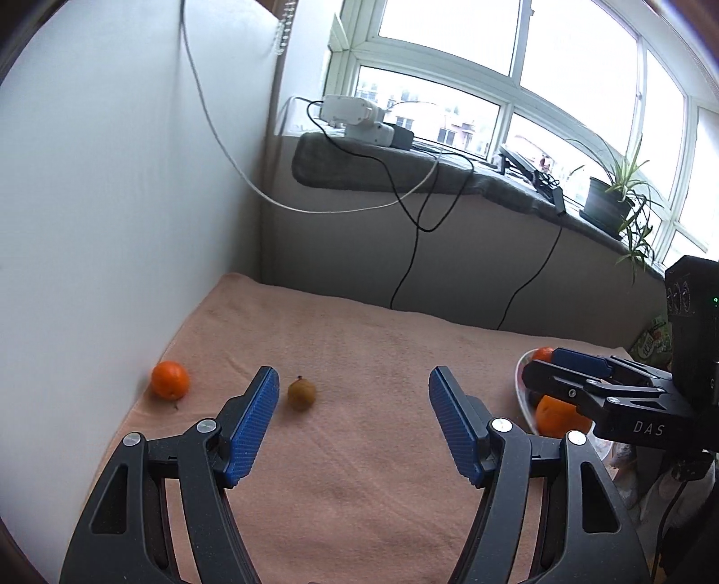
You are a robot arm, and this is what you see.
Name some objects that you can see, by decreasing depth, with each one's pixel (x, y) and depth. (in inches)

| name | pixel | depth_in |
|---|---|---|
| black power adapter | [403, 139] | 17.0 |
| white plastic device | [362, 119] | 14.8 |
| orange fruit | [301, 395] | 8.9 |
| orange fruit | [554, 418] | 7.9 |
| orange fruit | [170, 380] | 7.7 |

